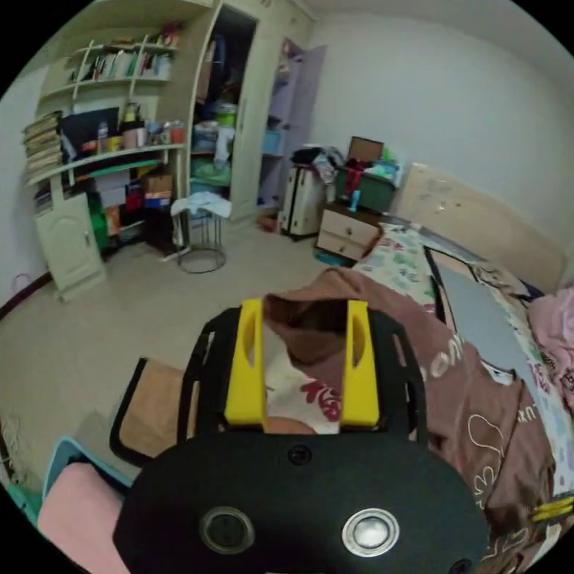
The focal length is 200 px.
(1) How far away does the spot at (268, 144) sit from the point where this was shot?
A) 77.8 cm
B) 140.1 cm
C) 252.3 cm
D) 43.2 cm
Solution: C
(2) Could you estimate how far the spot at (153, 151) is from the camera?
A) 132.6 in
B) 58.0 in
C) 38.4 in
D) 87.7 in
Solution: B
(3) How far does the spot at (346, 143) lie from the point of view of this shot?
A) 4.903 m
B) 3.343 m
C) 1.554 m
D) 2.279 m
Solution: D
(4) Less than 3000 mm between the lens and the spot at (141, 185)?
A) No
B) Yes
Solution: B
